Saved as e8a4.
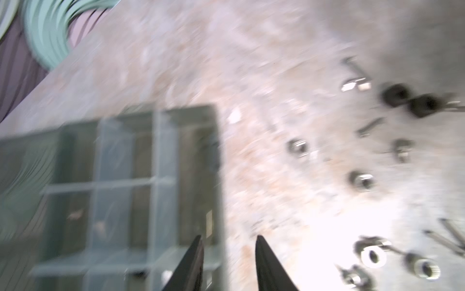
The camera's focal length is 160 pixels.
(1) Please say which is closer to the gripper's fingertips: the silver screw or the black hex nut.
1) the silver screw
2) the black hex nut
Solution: 1
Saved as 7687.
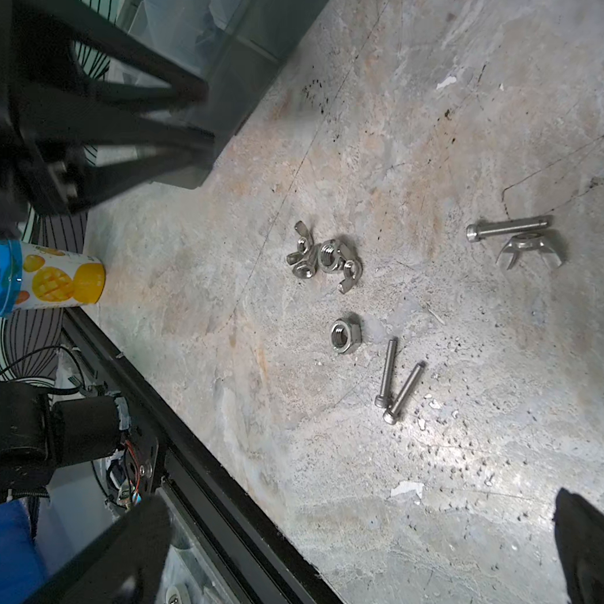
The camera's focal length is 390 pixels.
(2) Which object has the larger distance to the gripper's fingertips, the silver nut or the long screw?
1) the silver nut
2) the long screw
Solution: 1
